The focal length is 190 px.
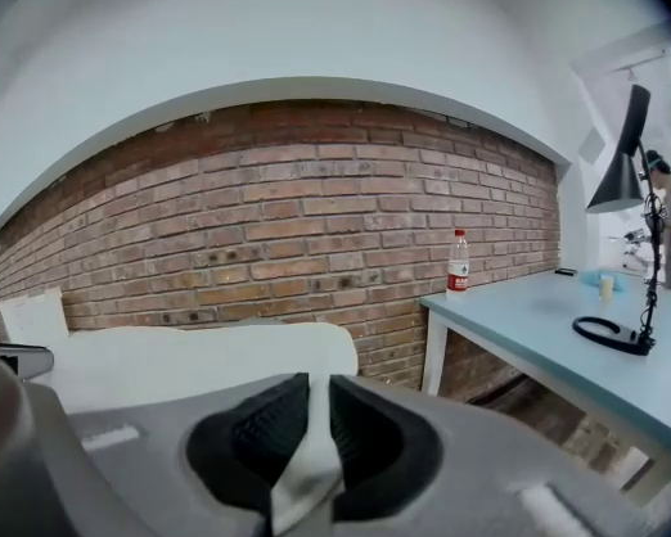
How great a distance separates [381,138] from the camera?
59.0cm

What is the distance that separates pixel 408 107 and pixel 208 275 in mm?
905

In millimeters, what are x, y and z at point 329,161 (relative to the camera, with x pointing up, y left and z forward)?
(332, 13, 565)

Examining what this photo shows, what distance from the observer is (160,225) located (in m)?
0.470

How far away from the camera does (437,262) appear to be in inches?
26.86

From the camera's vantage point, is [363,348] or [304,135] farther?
[363,348]

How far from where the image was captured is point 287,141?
1.741 feet

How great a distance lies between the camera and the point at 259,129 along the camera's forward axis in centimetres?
50.6

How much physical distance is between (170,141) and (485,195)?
1194 mm

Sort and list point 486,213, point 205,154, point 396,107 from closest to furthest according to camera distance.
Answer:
1. point 205,154
2. point 396,107
3. point 486,213

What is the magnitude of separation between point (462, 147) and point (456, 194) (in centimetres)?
21.5

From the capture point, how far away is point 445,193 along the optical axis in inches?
26.06

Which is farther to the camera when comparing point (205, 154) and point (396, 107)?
point (396, 107)

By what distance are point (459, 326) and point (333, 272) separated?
41.3 centimetres

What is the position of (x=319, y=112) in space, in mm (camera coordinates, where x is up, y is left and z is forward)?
(505, 41, 538)

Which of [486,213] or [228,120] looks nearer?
[228,120]

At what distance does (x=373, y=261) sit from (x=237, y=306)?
45.7 cm

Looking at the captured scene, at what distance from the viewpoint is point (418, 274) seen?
669 mm

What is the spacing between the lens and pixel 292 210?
1.831 ft

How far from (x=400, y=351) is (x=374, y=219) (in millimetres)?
492

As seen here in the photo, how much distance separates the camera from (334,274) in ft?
1.989

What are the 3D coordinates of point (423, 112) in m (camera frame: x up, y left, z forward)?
(0.592, -0.345, 0.611)

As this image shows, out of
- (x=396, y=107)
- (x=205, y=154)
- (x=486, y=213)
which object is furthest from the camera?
(x=486, y=213)
